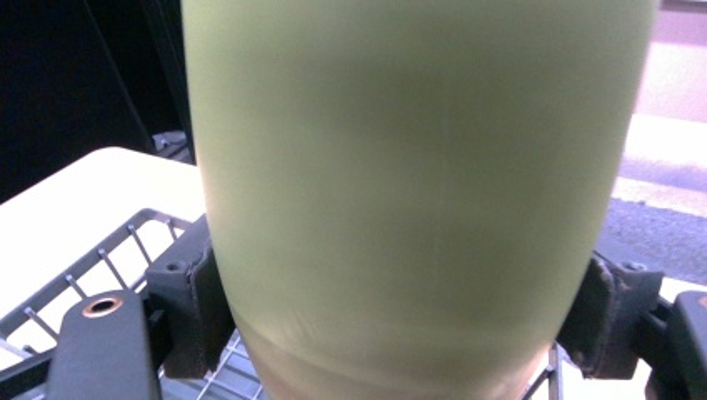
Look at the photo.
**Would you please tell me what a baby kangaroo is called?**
A joey.

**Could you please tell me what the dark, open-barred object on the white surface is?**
It looks like a dark wire basket or rack.

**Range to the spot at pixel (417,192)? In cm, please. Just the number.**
4.6

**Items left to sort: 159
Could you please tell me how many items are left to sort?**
There are 159 items left to sort.

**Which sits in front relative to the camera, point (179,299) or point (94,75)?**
point (179,299)

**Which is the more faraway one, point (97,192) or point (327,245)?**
point (97,192)

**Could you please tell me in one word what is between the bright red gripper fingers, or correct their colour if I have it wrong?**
Black.

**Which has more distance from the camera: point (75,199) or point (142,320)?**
point (75,199)

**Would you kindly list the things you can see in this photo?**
I can see a smooth green cup-like object, black gripper fingers, a dark wire basket or rack, and a white surface.

